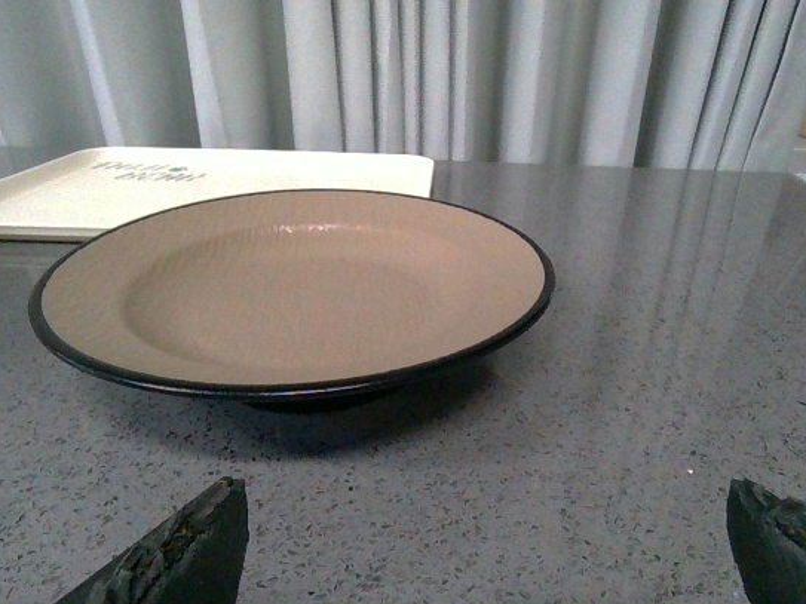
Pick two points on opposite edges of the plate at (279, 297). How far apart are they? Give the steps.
Actual size ≈ 20.0 cm
Edge pixels: (31, 298), (549, 298)
Size in the image = 549 − 31 = 518 px
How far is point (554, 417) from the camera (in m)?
0.249
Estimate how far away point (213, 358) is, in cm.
24.9
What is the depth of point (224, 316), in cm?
27.9
